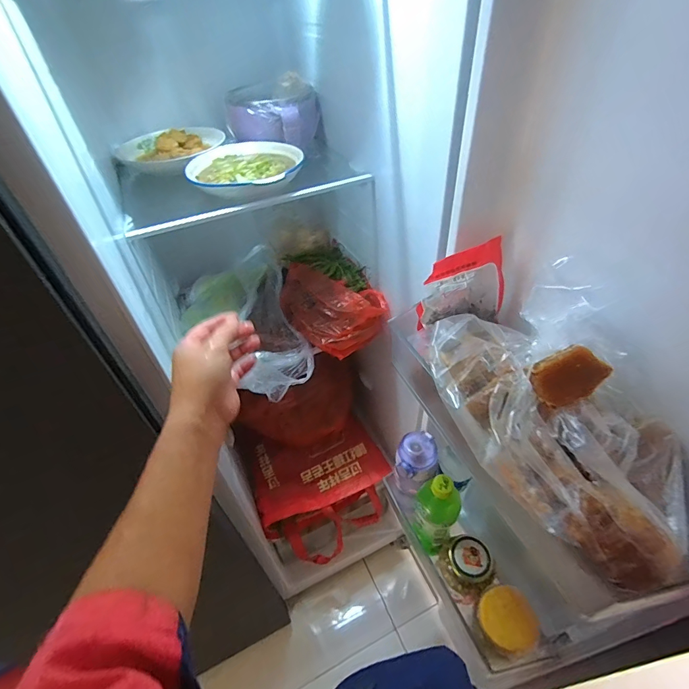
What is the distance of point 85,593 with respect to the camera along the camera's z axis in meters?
0.250

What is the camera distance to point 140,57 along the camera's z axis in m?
0.726

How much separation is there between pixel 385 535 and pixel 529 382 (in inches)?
44.95

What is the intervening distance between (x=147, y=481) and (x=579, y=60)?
0.473 metres

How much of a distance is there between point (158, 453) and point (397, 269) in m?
0.477

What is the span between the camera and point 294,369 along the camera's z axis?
0.735m

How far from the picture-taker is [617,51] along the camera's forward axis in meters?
0.285

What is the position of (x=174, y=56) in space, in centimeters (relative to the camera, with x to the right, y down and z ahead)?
(-33.2, -56.4, 75.2)

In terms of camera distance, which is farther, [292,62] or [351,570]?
[351,570]

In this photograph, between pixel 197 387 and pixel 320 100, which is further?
pixel 320 100

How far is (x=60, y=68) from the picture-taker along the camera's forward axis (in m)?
0.653

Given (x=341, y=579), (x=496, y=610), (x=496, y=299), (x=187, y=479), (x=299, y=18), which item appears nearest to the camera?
(x=187, y=479)

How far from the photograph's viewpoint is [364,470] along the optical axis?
1033mm

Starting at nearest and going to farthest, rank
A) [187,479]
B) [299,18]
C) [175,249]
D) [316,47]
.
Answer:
[187,479]
[316,47]
[299,18]
[175,249]

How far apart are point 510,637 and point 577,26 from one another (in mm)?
670

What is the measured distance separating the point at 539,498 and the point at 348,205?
2.094ft

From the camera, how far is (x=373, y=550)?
1.294m

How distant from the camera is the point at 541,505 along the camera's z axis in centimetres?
28.4

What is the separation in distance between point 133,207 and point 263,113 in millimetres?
291

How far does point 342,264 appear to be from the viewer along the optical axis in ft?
2.638

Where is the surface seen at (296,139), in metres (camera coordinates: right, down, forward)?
(-0.084, -0.358, 0.673)

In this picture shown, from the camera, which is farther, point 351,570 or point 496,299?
point 351,570

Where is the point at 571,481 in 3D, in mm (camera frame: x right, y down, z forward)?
(164, 99, 277)
